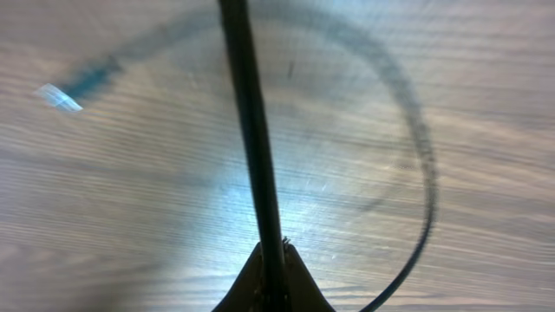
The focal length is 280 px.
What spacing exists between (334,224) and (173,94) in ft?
0.511

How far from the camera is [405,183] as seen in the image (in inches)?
8.34

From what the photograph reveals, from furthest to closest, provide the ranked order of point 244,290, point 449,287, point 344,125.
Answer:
point 449,287 > point 344,125 > point 244,290

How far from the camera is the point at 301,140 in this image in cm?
19.9

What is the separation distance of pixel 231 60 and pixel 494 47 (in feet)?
0.535

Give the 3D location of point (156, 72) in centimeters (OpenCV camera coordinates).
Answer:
(-7.8, -5.4, 18.0)

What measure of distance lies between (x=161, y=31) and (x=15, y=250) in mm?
235

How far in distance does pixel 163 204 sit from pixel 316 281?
15.0 centimetres

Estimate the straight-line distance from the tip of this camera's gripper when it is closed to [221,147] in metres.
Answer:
0.120

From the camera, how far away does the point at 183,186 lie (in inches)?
8.46

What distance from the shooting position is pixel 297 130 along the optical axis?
0.642 feet

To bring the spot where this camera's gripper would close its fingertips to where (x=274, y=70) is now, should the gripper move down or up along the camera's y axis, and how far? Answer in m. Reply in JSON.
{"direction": "up", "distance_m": 0.088}

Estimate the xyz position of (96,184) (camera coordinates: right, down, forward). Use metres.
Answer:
(-0.139, 0.021, 0.214)

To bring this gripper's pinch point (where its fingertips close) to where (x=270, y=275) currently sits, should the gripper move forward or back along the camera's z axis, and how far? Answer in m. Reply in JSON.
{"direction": "back", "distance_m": 0.024}

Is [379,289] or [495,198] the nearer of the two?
[495,198]

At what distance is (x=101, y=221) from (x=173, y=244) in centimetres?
6.1

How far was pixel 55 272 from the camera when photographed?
0.253 m

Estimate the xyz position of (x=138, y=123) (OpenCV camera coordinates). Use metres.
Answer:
(-0.097, -0.023, 0.194)

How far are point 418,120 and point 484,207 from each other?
98 mm

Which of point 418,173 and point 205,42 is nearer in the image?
point 205,42

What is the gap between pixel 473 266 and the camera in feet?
0.807

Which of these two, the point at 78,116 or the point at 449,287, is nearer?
the point at 78,116

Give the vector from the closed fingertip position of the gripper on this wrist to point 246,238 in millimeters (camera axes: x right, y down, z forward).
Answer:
(-25, 35, 140)

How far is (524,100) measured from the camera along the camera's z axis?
18.5 cm

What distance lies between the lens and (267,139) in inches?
7.82

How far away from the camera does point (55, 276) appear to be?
10.07 inches

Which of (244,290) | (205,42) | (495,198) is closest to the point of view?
(244,290)
